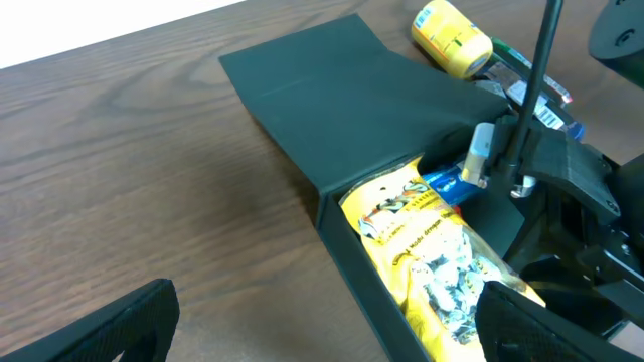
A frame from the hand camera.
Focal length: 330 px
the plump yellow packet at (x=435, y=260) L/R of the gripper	right
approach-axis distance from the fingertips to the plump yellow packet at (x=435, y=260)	11.6 centimeters
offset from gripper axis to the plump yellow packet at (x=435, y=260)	8.1 centimeters to the right, 8.3 centimeters down
